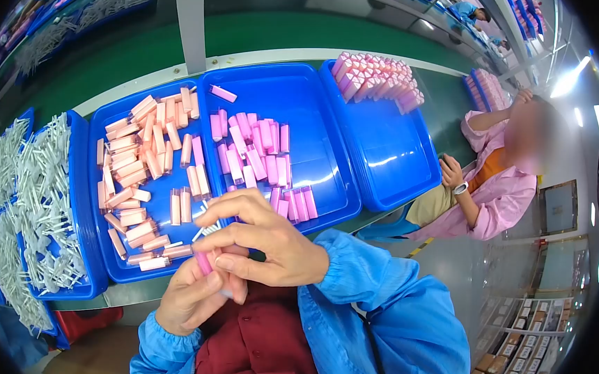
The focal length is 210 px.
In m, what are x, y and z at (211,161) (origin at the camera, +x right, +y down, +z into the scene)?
(-0.137, -0.040, 0.313)

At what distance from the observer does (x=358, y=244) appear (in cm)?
27.3

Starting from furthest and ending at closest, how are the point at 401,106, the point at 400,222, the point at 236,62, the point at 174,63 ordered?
1. the point at 400,222
2. the point at 401,106
3. the point at 236,62
4. the point at 174,63

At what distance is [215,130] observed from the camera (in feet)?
1.073

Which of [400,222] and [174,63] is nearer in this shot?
[174,63]

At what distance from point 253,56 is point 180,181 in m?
0.308

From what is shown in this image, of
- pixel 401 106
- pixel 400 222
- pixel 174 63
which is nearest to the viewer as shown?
pixel 174 63

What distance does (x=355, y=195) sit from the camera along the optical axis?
39.8 cm

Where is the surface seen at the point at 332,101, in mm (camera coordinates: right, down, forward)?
(67, -169, 398)

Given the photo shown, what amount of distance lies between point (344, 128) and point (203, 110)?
0.865 feet

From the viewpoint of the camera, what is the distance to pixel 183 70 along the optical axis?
340mm

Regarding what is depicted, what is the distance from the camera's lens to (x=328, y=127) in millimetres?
412

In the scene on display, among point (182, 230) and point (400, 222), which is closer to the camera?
point (182, 230)

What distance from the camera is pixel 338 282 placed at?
22.9 centimetres

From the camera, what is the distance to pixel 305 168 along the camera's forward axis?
398mm

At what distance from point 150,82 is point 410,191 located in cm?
59.7

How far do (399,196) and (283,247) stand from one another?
316 mm

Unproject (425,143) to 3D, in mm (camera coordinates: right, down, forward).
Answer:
(325, -110, 471)

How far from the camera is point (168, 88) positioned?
0.300 metres

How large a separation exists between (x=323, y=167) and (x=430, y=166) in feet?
0.976

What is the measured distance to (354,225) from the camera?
1.333 feet

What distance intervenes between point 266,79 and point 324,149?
0.184 metres

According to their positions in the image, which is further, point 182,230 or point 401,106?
point 401,106
